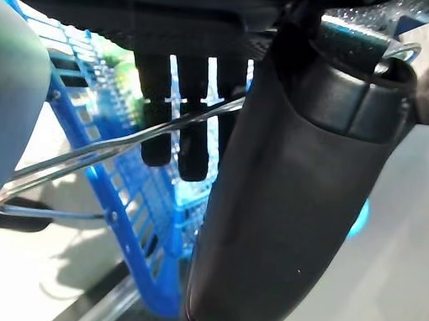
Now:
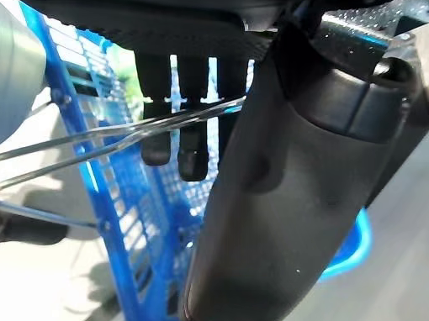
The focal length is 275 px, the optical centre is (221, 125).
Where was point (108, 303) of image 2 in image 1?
[91, 291]
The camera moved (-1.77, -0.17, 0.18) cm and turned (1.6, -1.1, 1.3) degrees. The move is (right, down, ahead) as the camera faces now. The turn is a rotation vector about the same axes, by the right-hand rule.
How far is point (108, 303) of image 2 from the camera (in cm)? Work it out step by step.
Same point in image 1: (91, 291)
Lens distortion: small
Without the rotation = (91, 291) rotated by (-1.6, 1.1, -1.3) degrees = (99, 303)
Disparity in x = 99 - 108 = -9 px, too small to triangulate
Depth by eye ≈ 61.4 cm
